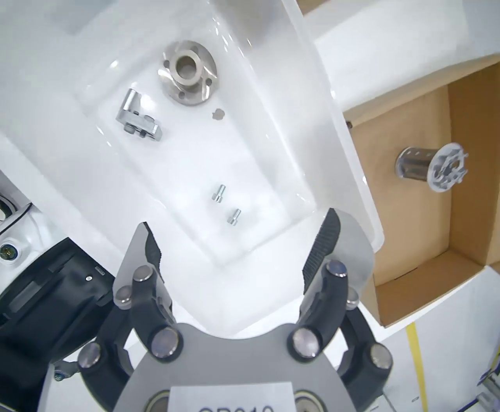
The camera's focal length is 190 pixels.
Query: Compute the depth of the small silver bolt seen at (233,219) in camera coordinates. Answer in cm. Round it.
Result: The depth is 25 cm.
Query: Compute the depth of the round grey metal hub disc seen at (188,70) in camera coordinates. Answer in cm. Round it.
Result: The depth is 18 cm.
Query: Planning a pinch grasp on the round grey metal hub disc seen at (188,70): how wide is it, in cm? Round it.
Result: Maybe 6 cm.
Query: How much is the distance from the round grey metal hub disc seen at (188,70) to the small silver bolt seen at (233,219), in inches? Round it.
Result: They're about 7 in apart.
